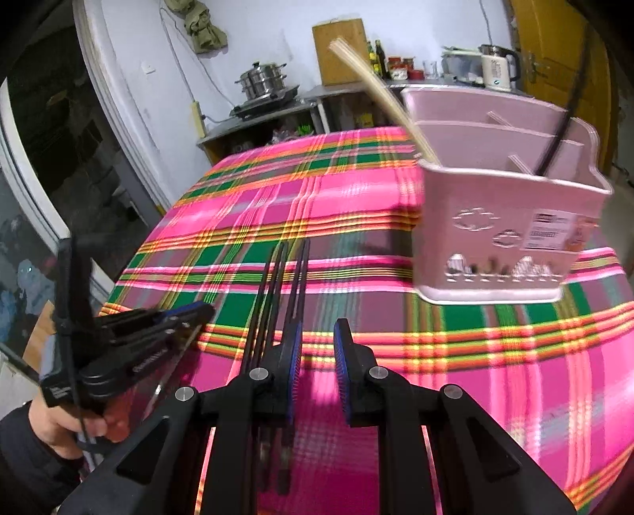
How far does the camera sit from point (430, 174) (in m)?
0.11

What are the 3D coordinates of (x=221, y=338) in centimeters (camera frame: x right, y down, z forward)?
(-8.6, 6.6, 20.5)

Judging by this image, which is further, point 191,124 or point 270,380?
point 191,124

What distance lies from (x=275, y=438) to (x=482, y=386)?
14.4 centimetres

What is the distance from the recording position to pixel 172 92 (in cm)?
91.9

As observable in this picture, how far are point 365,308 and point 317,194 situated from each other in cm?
19.0

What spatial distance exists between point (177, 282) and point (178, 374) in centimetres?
13.2

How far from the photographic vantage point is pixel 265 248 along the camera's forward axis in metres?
0.27

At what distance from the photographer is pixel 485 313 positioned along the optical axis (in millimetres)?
152

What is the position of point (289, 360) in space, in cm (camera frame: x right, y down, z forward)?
(-1.0, 3.6, 8.7)

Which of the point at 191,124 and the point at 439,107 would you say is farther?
the point at 191,124

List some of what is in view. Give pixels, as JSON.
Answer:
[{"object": "kettle", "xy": [495, 67]}]

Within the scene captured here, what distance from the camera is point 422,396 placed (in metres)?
0.07

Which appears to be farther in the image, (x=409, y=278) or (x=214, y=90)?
(x=214, y=90)

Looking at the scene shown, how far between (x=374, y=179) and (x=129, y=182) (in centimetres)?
203.4

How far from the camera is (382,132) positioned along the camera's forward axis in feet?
1.48

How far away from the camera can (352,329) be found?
179 mm

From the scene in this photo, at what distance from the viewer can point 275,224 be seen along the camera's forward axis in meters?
0.30
